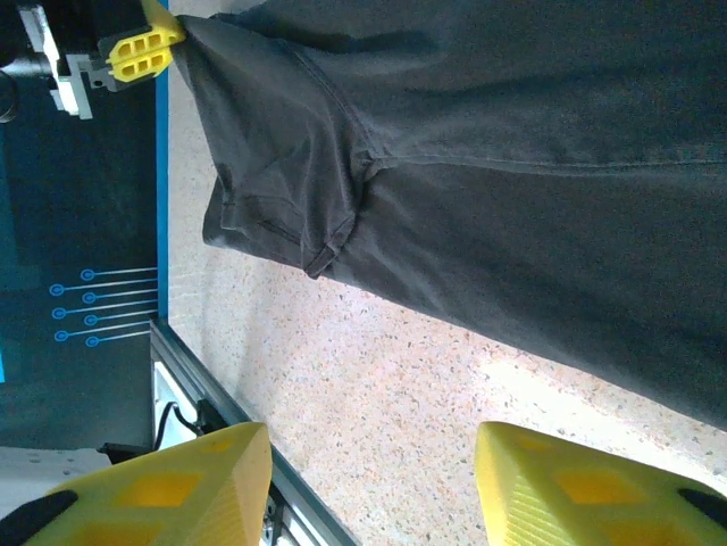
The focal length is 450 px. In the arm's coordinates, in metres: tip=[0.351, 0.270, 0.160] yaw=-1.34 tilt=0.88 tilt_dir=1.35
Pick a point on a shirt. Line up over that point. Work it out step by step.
Shirt: at (511, 171)
Spot straight below the gripper: (618, 330)
Gap right in the image ≈ -0.053 m
Gap up in the image ≈ 0.072 m
Image right, in the arm's axes = (cos(yaw), sin(yaw)) = (cos(-1.34), sin(-1.34)) = (0.229, -0.973)
Image up, in the arm's axes = (-sin(yaw), cos(yaw)) = (0.973, 0.229)
Move = gap right × image right + gap up × image up = -0.053 × (0.229, -0.973) + 0.072 × (0.973, 0.229) = (0.058, 0.068) m
Target = tip + move = (0.351, 0.270) + (0.058, 0.068) = (0.409, 0.338) m
Length of the move = √(0.058² + 0.068²) = 0.089 m
Lined up before moving (within 0.02 m)? 0.089 ≥ 0.02, so no
